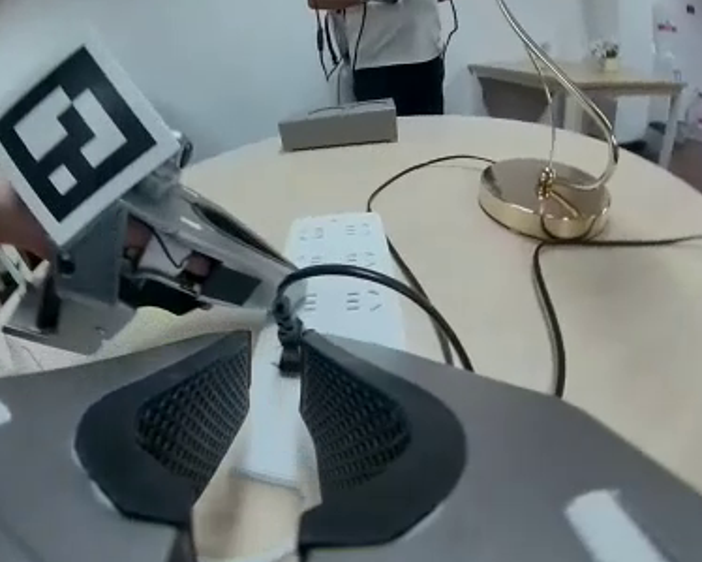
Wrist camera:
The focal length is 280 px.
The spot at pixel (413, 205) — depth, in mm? Looks like 329mm.
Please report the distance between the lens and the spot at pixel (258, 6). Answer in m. Somewhere near 0.989m.
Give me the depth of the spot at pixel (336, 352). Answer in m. It's about 0.100m away.
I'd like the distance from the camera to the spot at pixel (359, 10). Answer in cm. Roughly 64.4cm from the viewpoint.
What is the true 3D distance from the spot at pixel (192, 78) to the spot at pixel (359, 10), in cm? Roughly 115.2cm.
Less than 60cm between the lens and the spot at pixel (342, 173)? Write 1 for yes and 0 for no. 1
